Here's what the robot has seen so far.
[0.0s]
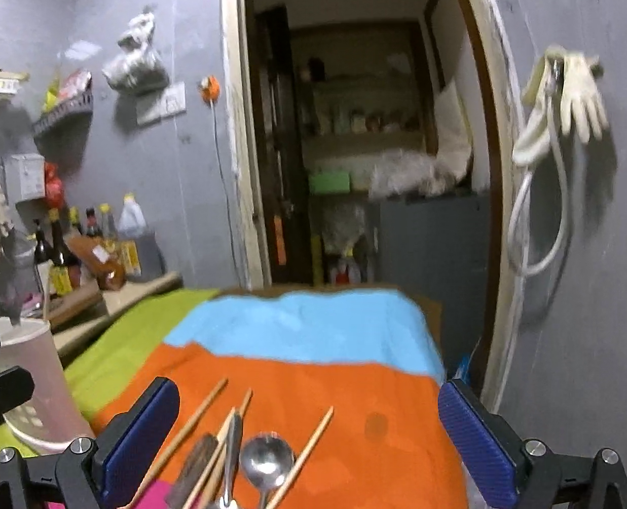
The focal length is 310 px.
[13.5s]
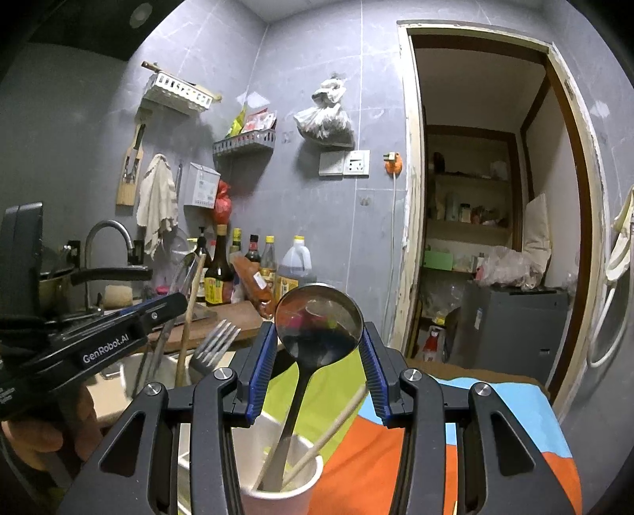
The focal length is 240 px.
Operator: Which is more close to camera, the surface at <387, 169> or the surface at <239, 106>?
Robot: The surface at <387, 169>
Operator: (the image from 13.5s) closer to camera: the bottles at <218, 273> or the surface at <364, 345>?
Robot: The surface at <364, 345>
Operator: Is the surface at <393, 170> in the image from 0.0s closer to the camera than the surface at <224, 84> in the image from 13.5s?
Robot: Nope
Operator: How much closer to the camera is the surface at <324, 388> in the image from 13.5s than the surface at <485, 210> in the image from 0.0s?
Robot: 28.5 inches
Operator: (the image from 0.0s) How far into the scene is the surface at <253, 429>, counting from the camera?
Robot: 9.5 inches
